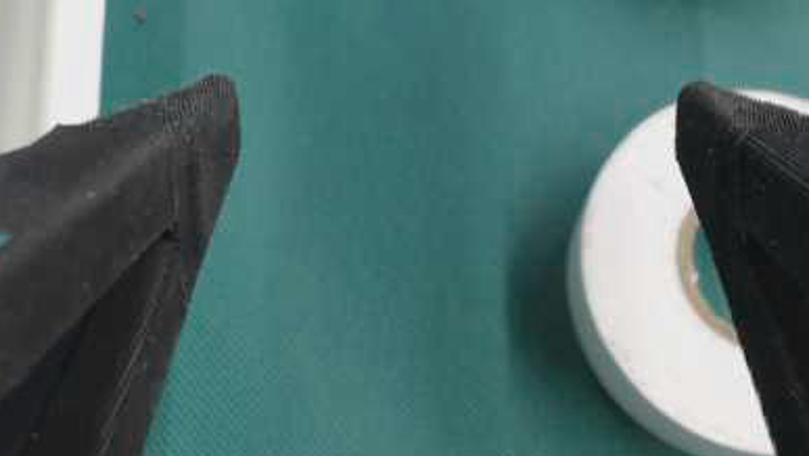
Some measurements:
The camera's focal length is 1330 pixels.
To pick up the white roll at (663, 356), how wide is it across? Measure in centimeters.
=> 2.6
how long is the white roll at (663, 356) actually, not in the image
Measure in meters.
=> 0.061
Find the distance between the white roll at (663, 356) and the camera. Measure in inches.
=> 10.2
